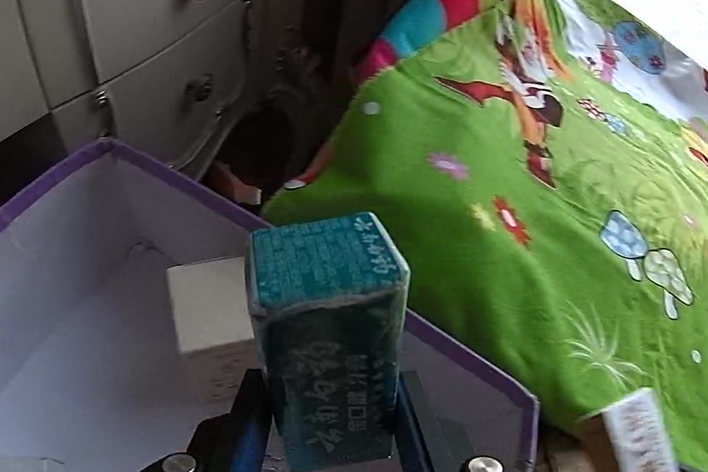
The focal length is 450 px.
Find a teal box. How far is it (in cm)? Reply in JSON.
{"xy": [326, 282], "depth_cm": 8.3}
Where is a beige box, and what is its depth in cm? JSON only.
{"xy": [206, 292], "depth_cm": 22.3}
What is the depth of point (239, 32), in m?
0.423
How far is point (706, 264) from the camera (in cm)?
28.9
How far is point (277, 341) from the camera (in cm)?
8.5
